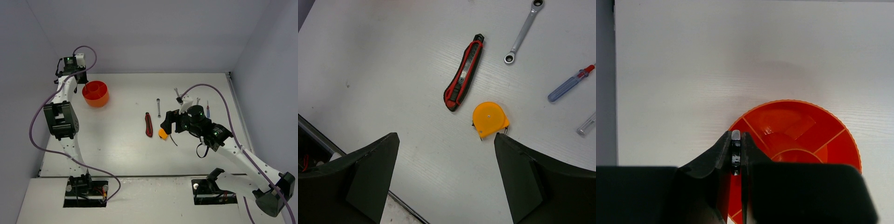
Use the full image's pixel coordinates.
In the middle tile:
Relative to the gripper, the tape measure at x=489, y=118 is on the right.
